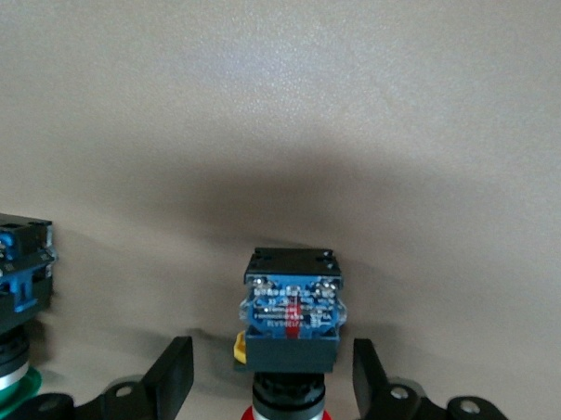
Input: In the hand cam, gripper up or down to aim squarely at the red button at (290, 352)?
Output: up
